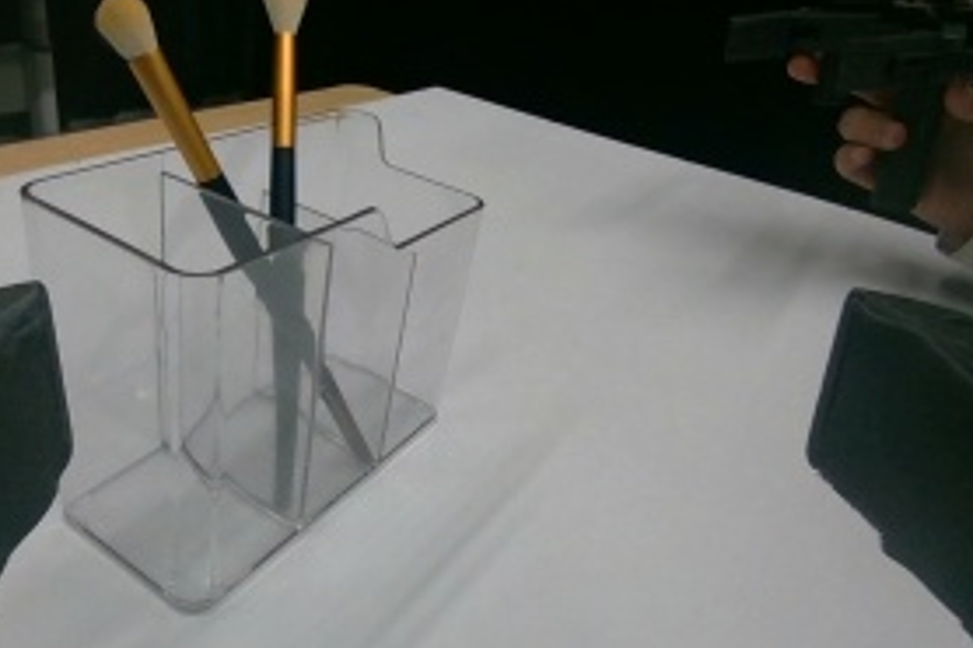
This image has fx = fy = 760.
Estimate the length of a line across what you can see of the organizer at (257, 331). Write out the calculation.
Actual size ≈ 12.0 cm
Opposite edges: (242, 131), (295, 534)
Apparent size = √((295 − 242)² + (534 − 131)²) = 406 px
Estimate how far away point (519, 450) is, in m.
0.279
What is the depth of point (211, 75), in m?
2.827
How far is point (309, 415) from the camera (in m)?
0.201
